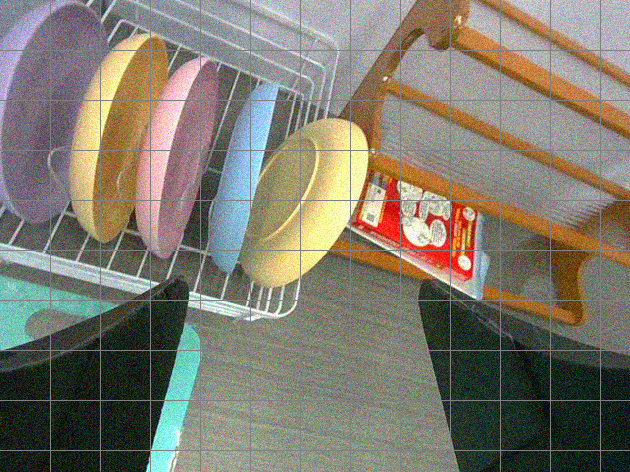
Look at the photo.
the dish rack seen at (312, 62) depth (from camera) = 547 mm
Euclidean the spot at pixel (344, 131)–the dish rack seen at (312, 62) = 231 mm
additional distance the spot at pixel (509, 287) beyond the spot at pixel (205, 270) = 182 mm
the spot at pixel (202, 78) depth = 361 mm
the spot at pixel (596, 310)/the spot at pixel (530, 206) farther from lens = The spot at pixel (596, 310)
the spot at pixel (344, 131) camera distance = 371 mm
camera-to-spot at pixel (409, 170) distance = 421 mm
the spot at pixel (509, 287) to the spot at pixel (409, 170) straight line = 341 mm
